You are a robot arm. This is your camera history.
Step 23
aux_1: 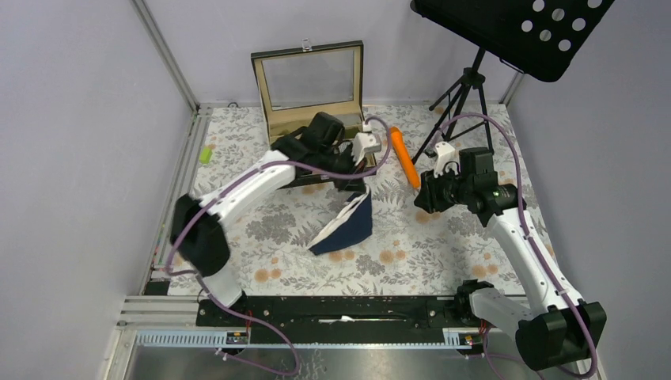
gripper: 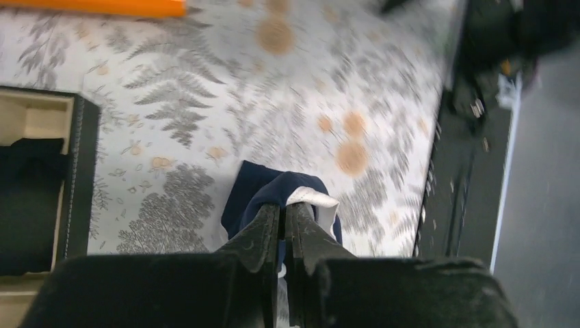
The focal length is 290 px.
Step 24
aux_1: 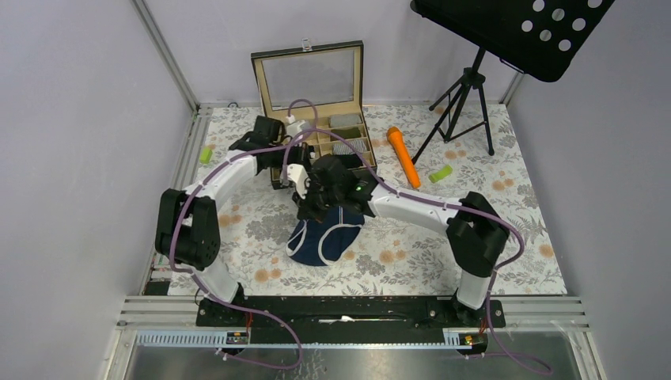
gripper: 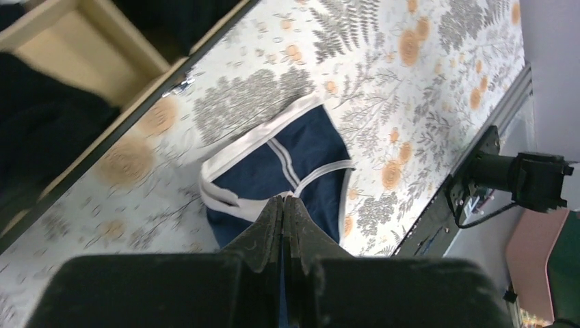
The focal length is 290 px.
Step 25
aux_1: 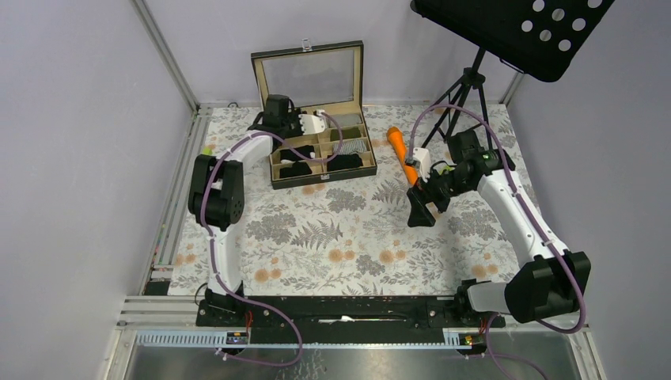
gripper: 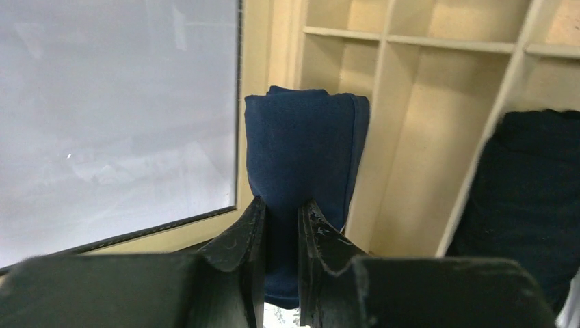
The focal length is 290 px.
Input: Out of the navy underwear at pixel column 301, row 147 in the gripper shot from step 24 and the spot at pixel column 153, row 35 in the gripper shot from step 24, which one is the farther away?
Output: navy underwear at pixel column 301, row 147 in the gripper shot from step 24
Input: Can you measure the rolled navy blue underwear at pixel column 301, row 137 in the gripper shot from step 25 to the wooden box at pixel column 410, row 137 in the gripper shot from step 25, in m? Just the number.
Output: 0.094
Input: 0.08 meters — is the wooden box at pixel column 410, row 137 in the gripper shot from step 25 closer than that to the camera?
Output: no
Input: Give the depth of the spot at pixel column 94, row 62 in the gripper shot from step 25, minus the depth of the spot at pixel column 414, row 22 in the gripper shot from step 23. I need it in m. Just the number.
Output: -0.224
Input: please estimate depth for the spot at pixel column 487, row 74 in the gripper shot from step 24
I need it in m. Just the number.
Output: 0.538
